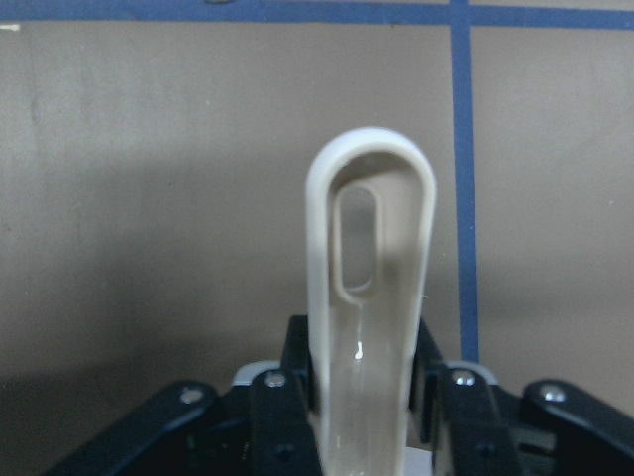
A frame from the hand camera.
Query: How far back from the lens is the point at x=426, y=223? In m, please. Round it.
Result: Looks like 0.14 m.
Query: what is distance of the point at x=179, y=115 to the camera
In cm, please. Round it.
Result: Its depth is about 20 cm.
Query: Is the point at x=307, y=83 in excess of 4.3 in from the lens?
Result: Yep.
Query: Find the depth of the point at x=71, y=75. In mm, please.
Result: It's 190 mm away.
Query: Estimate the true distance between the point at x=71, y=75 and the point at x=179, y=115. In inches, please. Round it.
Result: About 2 in.
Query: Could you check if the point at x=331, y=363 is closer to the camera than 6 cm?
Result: Nope.
